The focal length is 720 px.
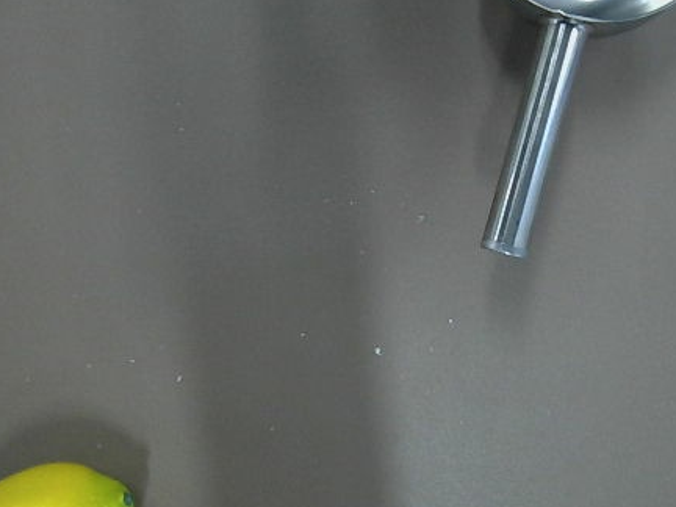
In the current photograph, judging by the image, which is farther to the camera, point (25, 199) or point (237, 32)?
point (25, 199)

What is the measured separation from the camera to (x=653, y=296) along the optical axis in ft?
1.056

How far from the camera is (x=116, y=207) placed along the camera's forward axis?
35.6 cm

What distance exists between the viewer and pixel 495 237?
276mm

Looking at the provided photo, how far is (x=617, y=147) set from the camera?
1.042 feet

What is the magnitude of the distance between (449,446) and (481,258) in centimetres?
9.0

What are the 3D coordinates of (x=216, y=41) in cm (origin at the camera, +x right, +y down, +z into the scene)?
(-5.7, -10.0, 34.1)

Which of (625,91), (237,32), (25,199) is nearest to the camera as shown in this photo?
(625,91)

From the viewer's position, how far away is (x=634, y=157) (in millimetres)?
317

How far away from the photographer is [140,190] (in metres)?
0.354

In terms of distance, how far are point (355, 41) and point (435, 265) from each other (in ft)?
0.362

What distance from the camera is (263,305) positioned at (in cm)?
35.0

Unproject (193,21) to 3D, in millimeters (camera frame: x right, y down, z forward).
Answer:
(-68, -110, 342)

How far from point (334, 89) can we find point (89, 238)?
0.456ft

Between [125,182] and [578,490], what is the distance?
0.848 feet

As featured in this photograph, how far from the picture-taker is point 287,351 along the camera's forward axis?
1.150ft

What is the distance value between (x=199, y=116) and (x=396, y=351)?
14.5 cm

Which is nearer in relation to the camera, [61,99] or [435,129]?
[435,129]

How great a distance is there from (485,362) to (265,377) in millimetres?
105

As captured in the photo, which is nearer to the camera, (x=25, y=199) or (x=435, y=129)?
(x=435, y=129)

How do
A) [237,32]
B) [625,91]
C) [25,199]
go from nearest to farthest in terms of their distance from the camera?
[625,91], [237,32], [25,199]

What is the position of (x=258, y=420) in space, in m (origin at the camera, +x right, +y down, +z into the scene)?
(-0.038, 0.080, 0.356)

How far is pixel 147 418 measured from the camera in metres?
0.365
